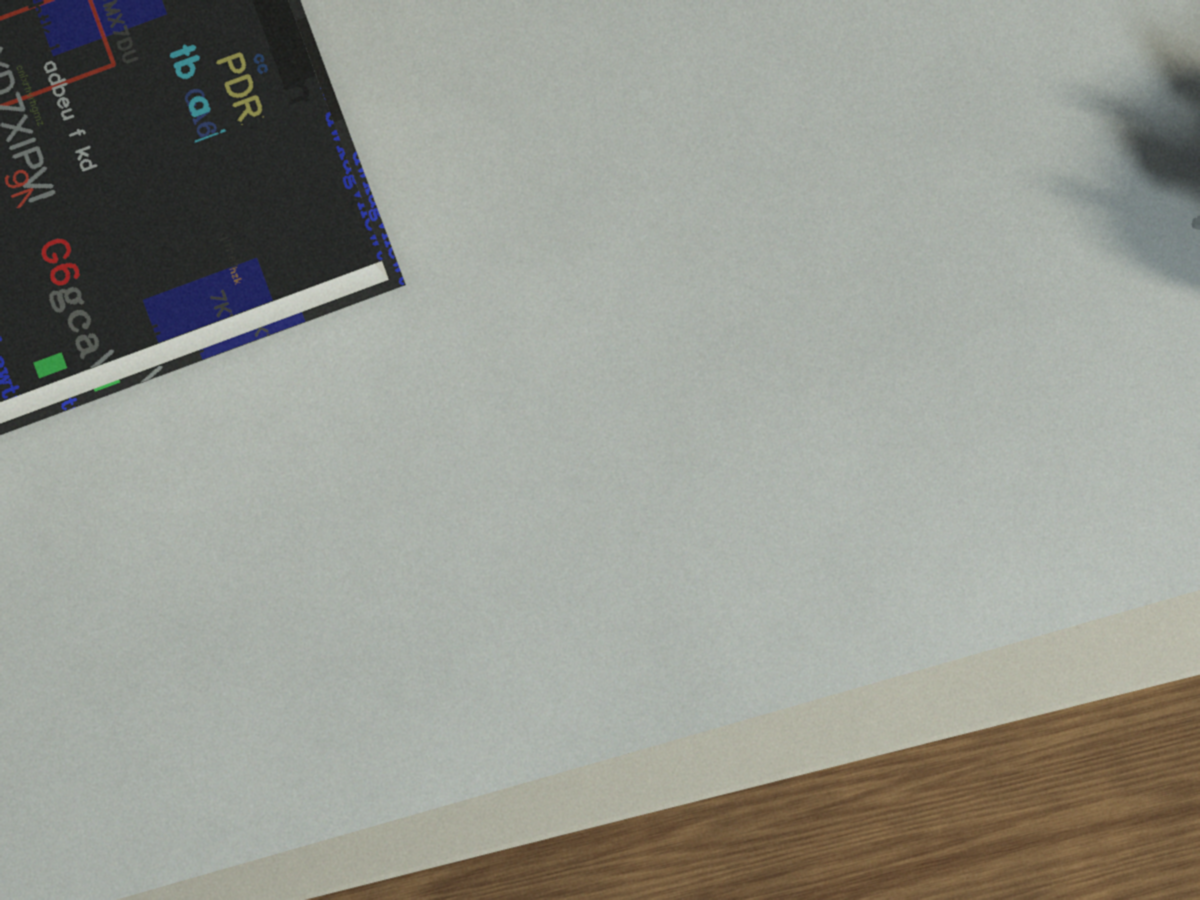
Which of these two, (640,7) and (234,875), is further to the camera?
(234,875)

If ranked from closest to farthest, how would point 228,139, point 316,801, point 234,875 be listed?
1. point 228,139
2. point 316,801
3. point 234,875

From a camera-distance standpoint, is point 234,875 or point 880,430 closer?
point 880,430

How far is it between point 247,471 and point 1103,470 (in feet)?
0.393

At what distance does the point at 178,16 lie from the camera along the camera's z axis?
31.8 centimetres

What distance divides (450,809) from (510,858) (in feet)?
2.882

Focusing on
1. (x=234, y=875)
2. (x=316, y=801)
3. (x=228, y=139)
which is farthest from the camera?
(x=234, y=875)

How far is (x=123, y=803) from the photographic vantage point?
35.2 centimetres

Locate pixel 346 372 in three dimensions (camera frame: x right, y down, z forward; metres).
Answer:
(-0.036, -0.011, 0.353)

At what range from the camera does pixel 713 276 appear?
0.353 metres

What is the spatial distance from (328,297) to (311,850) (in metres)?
0.584

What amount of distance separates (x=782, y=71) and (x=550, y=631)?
0.279ft

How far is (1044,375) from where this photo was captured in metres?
0.353

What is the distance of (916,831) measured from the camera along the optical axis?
1769mm

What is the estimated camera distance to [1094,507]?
1.156ft

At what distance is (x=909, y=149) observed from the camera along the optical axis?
0.354 meters

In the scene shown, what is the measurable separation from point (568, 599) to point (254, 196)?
0.244 ft

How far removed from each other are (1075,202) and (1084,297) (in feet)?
0.044

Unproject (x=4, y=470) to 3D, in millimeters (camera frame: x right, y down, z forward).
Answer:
(-83, 3, 353)

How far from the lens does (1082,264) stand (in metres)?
0.353

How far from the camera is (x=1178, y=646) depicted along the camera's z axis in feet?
2.970

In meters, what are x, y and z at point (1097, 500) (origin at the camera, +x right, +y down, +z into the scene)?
(0.070, 0.007, 0.353)
